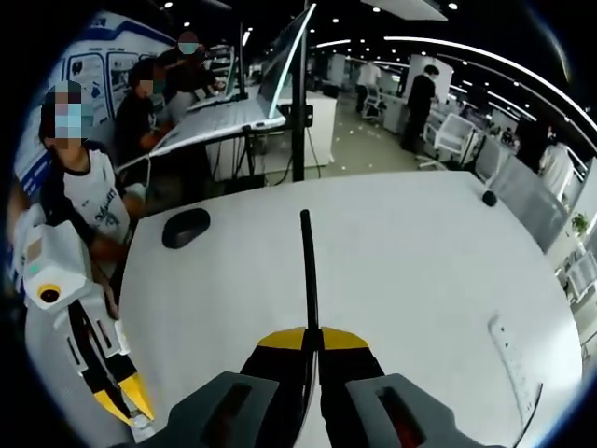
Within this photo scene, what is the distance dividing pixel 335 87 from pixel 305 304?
5.588m

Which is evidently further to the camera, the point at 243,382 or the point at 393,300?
the point at 393,300

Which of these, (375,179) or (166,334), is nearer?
(166,334)

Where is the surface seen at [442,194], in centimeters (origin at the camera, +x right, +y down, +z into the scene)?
(38.5, -10.6, 45.9)

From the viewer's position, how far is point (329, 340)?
3.30 inches

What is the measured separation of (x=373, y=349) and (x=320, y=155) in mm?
1916

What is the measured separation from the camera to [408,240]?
1.070 feet

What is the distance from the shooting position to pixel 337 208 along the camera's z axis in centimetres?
37.3

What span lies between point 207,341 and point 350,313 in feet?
0.598

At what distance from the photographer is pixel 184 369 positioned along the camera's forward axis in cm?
15.9

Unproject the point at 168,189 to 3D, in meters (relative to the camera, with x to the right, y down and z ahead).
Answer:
(-0.909, -0.275, 1.048)

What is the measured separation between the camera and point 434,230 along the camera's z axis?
0.351 metres

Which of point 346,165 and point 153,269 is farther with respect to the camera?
point 346,165

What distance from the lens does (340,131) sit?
9.737 feet

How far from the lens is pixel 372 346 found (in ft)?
0.656

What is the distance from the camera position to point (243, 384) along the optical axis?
4.8 cm

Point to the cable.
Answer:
(306, 261)

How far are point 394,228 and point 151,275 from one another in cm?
43.3
